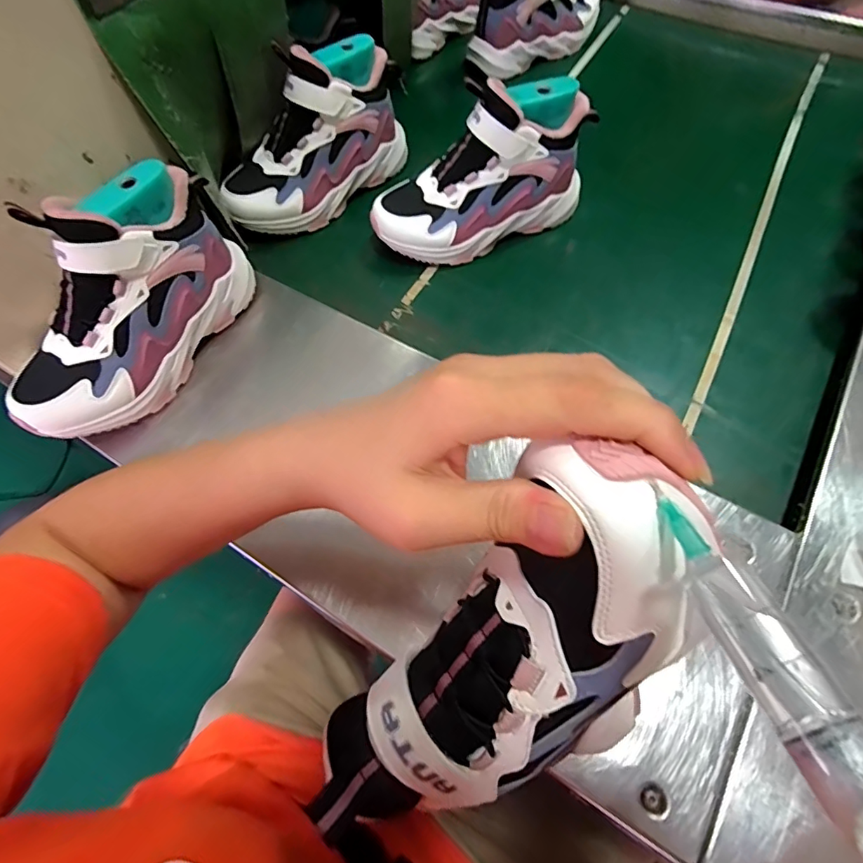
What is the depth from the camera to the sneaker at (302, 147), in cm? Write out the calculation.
Opposite edges: (294, 44), (294, 235)
True span across the view ≈ 21.5 cm
Span in pixels = 235 - 44 = 191 px
Focal length ≈ 490 px
Distance = focal length × true span / span in pixels = 490 × 21.5 / 191 = 55.2 cm
